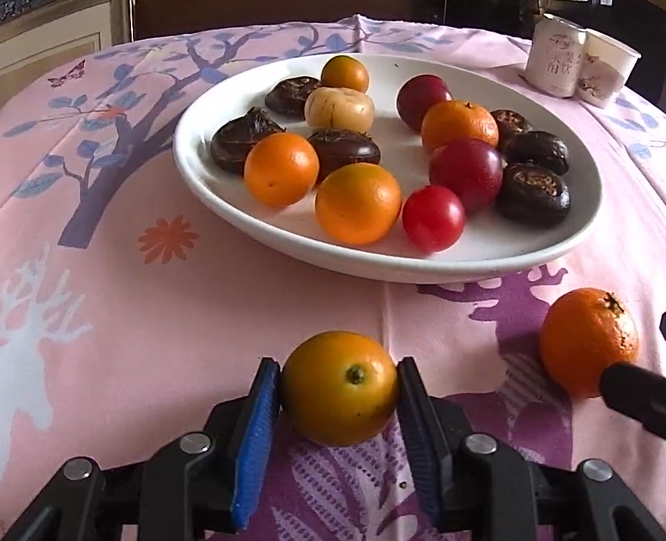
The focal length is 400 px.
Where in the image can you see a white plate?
[566,241]

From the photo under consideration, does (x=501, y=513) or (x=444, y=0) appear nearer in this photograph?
(x=501, y=513)

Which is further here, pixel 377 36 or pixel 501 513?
pixel 377 36

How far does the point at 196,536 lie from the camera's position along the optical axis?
5.4 cm

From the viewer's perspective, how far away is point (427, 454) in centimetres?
7.8

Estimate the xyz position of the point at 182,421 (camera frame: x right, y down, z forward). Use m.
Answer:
(-0.055, 0.055, 0.130)

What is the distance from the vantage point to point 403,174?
0.225 meters

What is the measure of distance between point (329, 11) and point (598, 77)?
826 millimetres

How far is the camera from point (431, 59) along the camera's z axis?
391 mm

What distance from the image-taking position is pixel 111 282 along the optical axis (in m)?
0.170

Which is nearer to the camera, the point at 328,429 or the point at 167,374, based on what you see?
the point at 328,429

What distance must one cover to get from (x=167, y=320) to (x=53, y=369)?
0.059 meters

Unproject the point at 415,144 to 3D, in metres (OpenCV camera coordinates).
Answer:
(0.054, -0.084, 0.249)

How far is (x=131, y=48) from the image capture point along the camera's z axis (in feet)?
1.359

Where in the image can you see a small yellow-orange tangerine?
[340, 387]

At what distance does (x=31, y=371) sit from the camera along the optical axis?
134mm

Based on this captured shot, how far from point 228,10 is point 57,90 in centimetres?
71.9

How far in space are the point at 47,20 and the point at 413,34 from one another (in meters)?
1.031

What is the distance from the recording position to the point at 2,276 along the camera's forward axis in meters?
0.165
